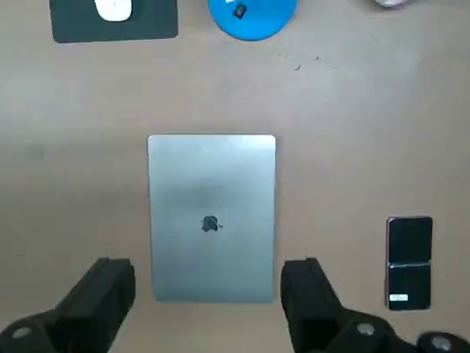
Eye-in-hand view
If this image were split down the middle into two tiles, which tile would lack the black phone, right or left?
left
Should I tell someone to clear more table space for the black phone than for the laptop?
no
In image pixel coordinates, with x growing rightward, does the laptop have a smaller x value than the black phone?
yes
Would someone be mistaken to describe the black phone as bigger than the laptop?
yes
